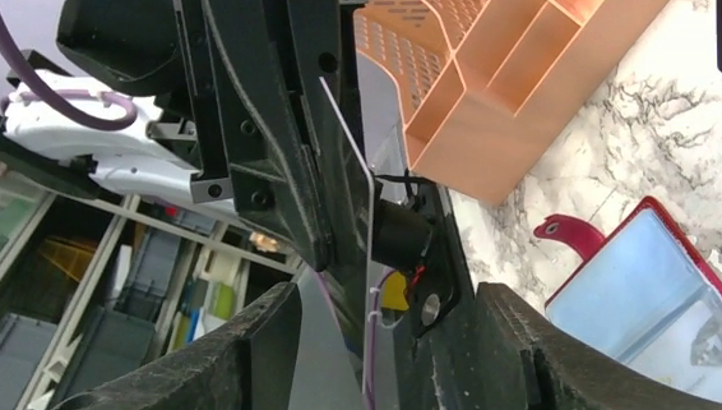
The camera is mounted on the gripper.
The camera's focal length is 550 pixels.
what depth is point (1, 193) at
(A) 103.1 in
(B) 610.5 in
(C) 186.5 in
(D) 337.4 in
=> A
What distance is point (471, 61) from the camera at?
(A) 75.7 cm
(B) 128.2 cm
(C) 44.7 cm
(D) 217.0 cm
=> C
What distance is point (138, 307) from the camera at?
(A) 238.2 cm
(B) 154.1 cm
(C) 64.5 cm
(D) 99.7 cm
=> A
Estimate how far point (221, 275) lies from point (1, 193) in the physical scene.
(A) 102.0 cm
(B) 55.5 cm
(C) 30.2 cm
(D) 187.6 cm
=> A
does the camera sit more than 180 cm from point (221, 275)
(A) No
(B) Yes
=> B
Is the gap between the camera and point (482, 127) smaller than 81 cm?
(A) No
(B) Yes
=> B
